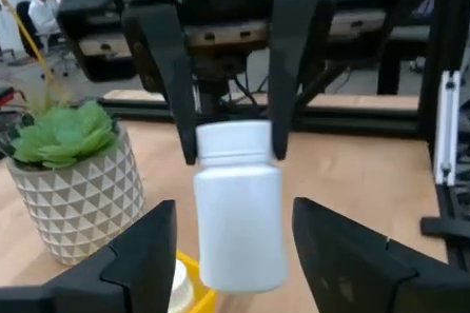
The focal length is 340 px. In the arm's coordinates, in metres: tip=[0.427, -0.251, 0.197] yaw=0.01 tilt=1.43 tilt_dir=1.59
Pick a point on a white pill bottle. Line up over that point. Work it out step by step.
White pill bottle: at (240, 221)
Spot straight below the gripper: below the picture
Gap right in the picture ~ 0.004 m
Gap up in the picture ~ 0.021 m
Picture right, in the arm's axes = (cos(yaw), sin(yaw)) = (cos(0.01), sin(0.01)) = (1.000, 0.010)
Picture up, in the arm's axes = (-sin(yaw), cos(yaw)) = (-0.010, 1.000)
Move = gap right * picture right + gap up * picture up = 0.004 * (1.000, 0.010) + 0.021 * (-0.010, 1.000) = (0.004, 0.021) m
Target = tip + move = (0.427, -0.251) + (0.004, 0.021) = (0.431, -0.230) m
Length of the move = sqrt(0.004**2 + 0.021**2) = 0.021 m
Lined up before moving (within 0.02 m)? 0.021 >= 0.02, so no
